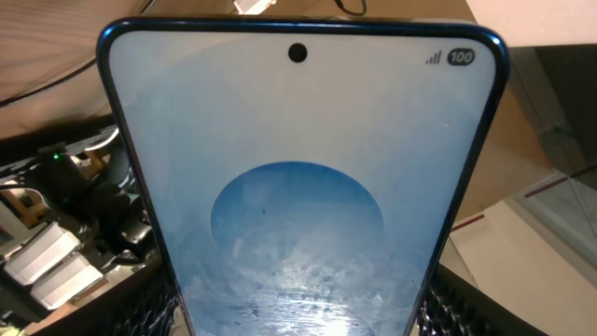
In the wrist camera image, the vertical offset of the phone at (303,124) from the gripper's pointing line is 52 mm up.
